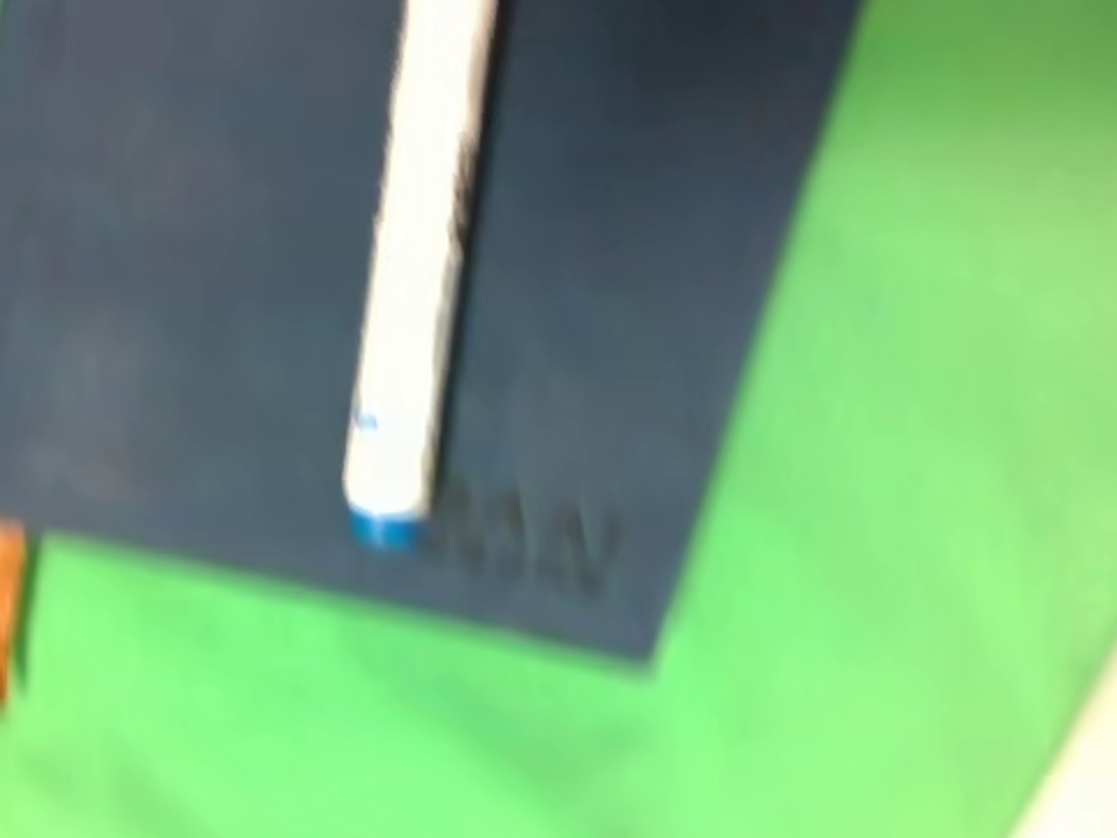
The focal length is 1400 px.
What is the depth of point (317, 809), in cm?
32.6
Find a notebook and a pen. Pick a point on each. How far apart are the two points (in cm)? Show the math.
Notebook: pixel (176, 301), depth ≈ 28.0 cm
Pen: pixel (418, 278), depth ≈ 26.4 cm
Offset across the image ≈ 4.9 cm
Depth offset = 28.0 − 26.4 = 1.6 cm
Straight-line distance = √(offset across the image² + depth offset²) = √(4.9² + 1.6²) = 5.2 cm
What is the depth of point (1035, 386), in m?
0.297
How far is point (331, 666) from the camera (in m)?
0.316
